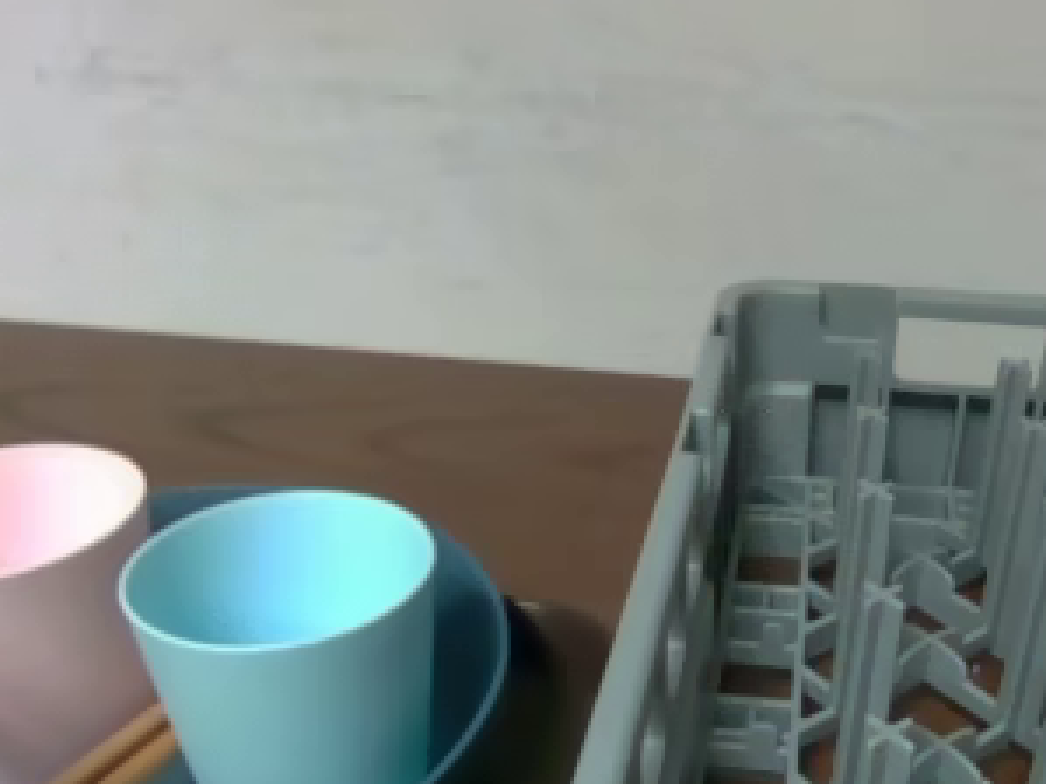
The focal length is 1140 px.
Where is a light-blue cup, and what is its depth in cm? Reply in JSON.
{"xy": [281, 586], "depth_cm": 31.4}
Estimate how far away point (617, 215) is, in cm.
57.8
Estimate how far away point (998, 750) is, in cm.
35.3
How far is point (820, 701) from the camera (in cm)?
36.6
